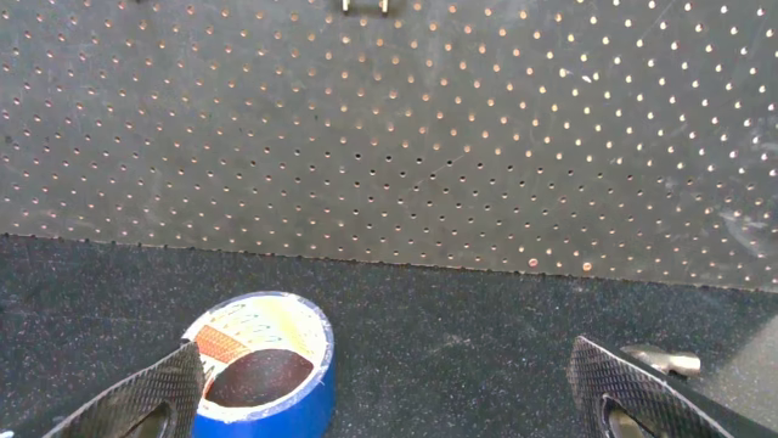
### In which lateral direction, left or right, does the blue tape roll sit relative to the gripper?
Left

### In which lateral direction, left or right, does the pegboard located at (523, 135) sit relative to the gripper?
Right

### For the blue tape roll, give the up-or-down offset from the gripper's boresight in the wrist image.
Down 4in

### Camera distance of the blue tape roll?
Around 8in

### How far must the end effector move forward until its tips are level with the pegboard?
Around 10in

